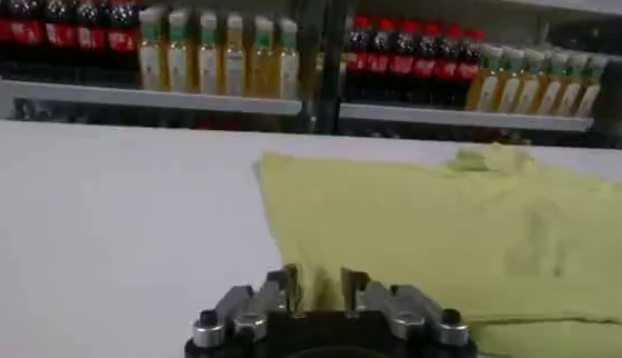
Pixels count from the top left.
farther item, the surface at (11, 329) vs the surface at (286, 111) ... The surface at (286, 111).
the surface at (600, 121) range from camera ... 122.5 centimeters.
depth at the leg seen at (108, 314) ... Not visible.
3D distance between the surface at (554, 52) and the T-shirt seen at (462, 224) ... 110.0 centimeters.
